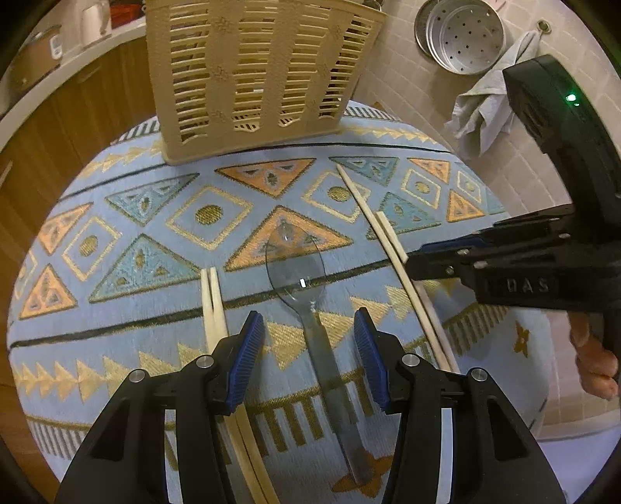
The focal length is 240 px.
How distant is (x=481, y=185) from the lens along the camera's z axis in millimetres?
276

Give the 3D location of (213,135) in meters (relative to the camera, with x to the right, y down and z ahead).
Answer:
(-0.080, -0.100, 0.166)

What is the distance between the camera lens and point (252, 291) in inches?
5.43

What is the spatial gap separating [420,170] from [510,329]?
0.20 meters

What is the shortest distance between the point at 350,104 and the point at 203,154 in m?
0.22

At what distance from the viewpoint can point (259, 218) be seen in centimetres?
16.3

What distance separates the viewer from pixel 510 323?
17.1 cm

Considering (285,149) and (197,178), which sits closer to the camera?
(197,178)

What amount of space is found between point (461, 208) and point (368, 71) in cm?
95.8

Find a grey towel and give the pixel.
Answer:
[489,100]

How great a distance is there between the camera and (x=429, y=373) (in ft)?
0.22

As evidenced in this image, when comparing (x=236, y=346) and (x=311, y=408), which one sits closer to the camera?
(x=236, y=346)

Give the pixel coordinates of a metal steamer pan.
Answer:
(462, 35)

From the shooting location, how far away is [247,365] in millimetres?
90

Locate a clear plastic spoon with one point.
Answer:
(307, 279)

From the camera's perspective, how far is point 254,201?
16.9 centimetres

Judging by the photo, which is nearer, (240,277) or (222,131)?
(240,277)

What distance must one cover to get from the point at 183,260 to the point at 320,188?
118 mm

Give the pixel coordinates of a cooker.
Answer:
(35, 57)

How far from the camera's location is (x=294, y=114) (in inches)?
7.40

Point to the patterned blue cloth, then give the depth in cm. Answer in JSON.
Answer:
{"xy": [116, 310], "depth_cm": 10.9}

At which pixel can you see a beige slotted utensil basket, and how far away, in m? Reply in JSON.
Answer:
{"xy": [248, 73], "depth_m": 0.130}

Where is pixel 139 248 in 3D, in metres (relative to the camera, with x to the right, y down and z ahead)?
(-0.116, -0.005, 0.131)
